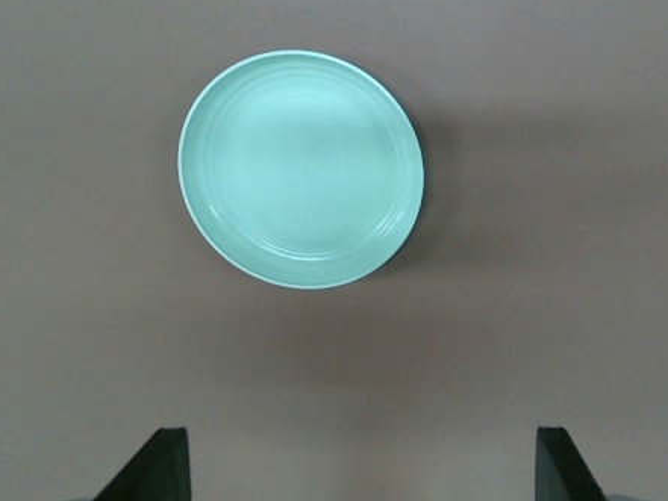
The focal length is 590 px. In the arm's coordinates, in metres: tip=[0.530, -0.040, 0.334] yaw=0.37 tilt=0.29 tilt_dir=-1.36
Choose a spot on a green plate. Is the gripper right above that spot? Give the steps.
Green plate: pixel (300, 165)
Spot straight below the gripper: (406, 145)
Offset right in the image: about -0.089 m
Offset up in the image: about -0.020 m
Image right, in the arm's axes = (cos(yaw), sin(yaw)) = (cos(0.37), sin(0.37)) = (0.932, 0.362)
Image up, in the arm's axes = (-sin(yaw), cos(yaw)) = (-0.362, 0.932)
Move = offset right * image right + offset up * image up = -0.089 * (0.932, 0.362) + (-0.020) * (-0.362, 0.932) = (-0.076, -0.051) m
Target = tip + move = (0.530, -0.040) + (-0.076, -0.051) = (0.454, -0.091) m
Length of the move = sqrt((-0.076)^2 + (-0.051)^2) = 0.092 m
Lined up (within 0.02 m)? 0.092 >= 0.02, so no
